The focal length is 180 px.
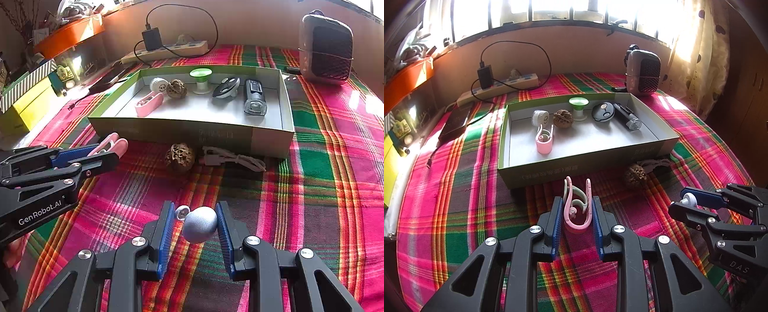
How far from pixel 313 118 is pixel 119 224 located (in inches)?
10.00

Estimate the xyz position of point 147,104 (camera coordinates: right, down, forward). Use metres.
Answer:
(-0.060, -0.070, 0.235)

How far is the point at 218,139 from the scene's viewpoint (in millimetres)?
168

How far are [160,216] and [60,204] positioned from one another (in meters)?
0.064

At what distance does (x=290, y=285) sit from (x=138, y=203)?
135 mm

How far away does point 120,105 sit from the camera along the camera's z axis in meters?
0.265

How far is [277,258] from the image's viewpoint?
0.218 feet

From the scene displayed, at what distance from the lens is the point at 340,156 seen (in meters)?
0.148

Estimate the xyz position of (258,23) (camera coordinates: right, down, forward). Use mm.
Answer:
(189, -384, 395)

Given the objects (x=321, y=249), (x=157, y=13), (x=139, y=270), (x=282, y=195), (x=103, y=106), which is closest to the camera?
(x=139, y=270)

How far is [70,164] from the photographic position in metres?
0.121

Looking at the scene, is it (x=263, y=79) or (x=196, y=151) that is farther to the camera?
(x=263, y=79)

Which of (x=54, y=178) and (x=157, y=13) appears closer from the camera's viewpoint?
(x=54, y=178)

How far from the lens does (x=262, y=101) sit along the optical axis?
0.194 metres

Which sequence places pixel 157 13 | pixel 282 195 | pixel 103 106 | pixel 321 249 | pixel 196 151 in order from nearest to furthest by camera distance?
pixel 321 249
pixel 282 195
pixel 196 151
pixel 103 106
pixel 157 13

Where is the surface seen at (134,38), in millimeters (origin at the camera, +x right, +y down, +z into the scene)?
(-201, -415, 515)

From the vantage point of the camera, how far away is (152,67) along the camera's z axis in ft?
1.330

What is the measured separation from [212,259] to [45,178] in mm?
131

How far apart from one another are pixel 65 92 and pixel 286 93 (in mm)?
582

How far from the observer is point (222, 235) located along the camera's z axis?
92mm

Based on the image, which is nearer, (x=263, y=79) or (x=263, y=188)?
(x=263, y=188)

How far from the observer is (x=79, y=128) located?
0.268m

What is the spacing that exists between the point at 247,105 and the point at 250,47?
35.9cm
